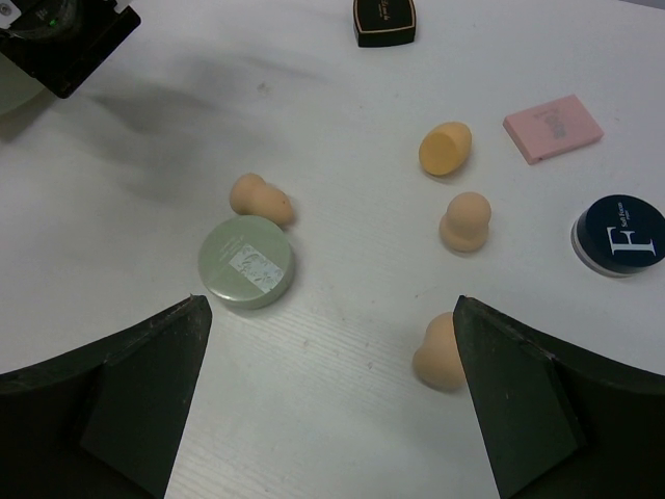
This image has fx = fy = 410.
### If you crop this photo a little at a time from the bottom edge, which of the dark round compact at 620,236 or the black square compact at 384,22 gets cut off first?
the dark round compact

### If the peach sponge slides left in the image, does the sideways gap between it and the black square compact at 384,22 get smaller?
no

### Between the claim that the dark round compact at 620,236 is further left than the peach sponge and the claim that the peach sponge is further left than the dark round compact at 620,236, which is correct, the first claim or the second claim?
the second claim

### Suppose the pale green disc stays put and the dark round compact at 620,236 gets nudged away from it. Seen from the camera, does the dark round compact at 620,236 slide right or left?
right

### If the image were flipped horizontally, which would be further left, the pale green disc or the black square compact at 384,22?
the black square compact

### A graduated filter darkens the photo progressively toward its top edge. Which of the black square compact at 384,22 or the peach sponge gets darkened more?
the black square compact

